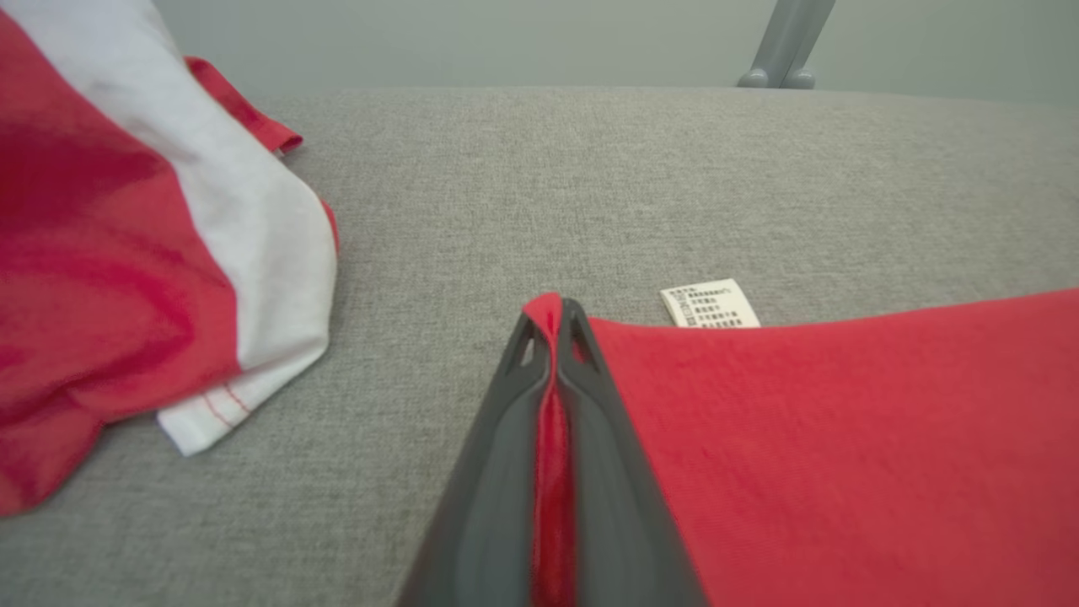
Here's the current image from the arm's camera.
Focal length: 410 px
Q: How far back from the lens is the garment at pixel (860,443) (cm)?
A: That's 10.6 centimetres.
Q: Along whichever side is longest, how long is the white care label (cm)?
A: I make the white care label about 2.7 centimetres.
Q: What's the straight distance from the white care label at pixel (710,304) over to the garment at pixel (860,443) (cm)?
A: I'd say 5.3 centimetres.
